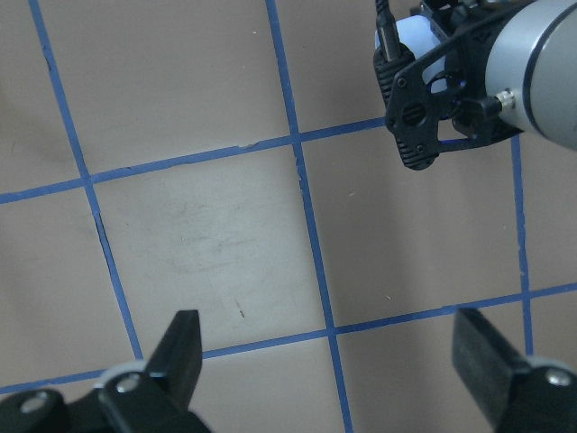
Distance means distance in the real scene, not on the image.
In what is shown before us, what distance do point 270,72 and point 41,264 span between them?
0.347 metres

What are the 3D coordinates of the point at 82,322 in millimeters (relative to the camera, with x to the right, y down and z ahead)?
(-260, 131, 513)

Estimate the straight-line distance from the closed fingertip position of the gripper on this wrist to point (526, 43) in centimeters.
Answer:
17.0

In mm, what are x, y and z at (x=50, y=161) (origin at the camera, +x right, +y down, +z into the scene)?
(-273, -59, 467)

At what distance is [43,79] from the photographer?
17.61 inches

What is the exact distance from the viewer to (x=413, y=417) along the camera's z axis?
21.70 inches

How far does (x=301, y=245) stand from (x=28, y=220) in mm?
315

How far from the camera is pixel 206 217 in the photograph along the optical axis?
485mm

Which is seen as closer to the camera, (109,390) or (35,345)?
(109,390)

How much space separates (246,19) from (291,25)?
47 millimetres

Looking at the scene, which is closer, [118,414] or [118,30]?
[118,414]

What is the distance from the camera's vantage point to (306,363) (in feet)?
1.741

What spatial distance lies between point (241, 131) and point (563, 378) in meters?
0.407

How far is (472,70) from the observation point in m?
0.252

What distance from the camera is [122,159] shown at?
0.468 meters

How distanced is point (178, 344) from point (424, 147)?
216 millimetres

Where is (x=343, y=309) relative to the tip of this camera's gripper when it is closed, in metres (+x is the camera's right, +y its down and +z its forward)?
(0.047, 0.077, 0.355)

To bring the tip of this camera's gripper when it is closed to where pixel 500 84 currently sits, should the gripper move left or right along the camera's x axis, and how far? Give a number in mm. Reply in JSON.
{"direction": "right", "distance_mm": 97}

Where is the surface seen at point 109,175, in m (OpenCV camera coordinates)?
(-0.209, -0.044, 0.472)

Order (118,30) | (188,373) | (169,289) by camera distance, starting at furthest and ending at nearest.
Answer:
(169,289) → (118,30) → (188,373)

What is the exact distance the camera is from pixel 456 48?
0.259 m

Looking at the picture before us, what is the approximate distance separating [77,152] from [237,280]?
23.0 centimetres

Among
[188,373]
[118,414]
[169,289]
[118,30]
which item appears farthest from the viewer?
[169,289]

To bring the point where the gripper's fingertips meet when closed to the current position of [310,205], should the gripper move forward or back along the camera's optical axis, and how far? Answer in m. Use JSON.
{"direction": "forward", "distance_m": 0.324}

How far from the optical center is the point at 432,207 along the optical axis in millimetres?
486

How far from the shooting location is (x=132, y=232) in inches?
19.20

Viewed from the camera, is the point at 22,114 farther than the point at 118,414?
Yes
